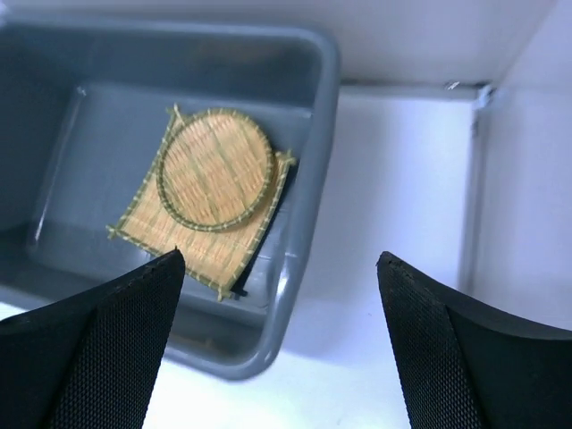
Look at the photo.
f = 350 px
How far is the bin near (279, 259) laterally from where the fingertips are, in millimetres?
9 millimeters to the left, approximately.
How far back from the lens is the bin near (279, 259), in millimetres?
348 millimeters from the camera.
